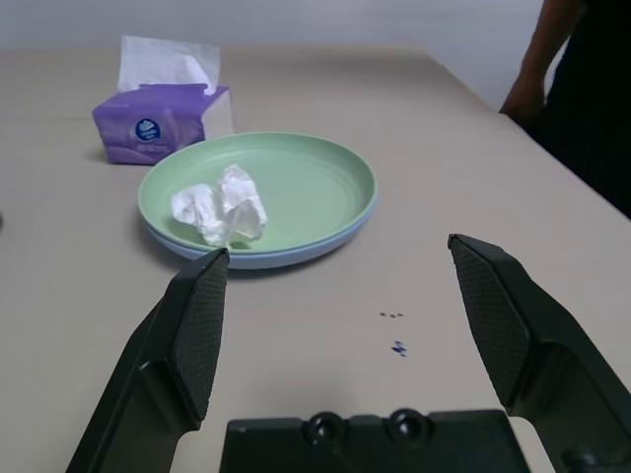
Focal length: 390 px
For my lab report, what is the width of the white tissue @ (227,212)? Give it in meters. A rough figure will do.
0.05 m, roughly.

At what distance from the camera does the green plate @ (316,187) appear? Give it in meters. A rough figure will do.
Close to 0.37 m.

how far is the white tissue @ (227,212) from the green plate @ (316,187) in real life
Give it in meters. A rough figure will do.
I'd say 0.12 m.

